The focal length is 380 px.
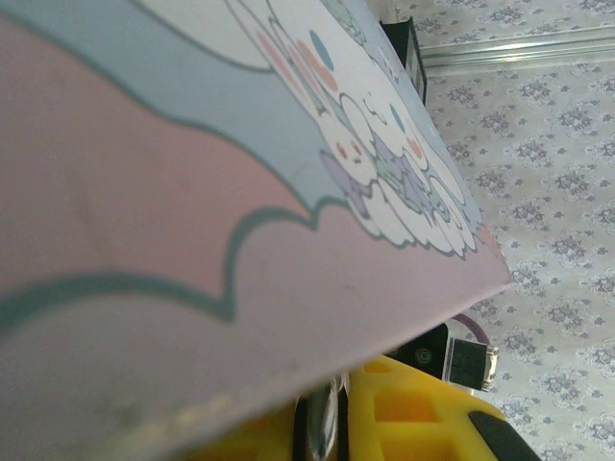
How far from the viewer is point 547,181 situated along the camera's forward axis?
0.669 meters

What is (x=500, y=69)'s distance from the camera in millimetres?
725

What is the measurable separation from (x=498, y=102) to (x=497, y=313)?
400mm

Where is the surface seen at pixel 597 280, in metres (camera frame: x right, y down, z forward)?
(0.475, 0.083, 0.621)

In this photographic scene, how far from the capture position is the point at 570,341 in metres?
0.623

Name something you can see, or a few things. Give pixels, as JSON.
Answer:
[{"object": "padlock", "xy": [332, 423]}]

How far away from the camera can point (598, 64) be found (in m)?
0.662

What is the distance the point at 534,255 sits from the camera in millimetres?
660

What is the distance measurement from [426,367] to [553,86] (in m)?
0.704

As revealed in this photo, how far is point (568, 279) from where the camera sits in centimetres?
63.7

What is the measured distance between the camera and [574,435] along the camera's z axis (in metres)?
0.604

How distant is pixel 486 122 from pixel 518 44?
0.148 meters

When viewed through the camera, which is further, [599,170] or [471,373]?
[599,170]

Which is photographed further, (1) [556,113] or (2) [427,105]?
(2) [427,105]

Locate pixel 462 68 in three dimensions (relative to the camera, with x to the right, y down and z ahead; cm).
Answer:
(30.0, -32.4, 74.7)

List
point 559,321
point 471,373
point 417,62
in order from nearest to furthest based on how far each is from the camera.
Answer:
point 471,373 → point 417,62 → point 559,321

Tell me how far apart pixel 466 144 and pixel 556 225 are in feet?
0.715

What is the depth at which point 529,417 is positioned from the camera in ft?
2.063
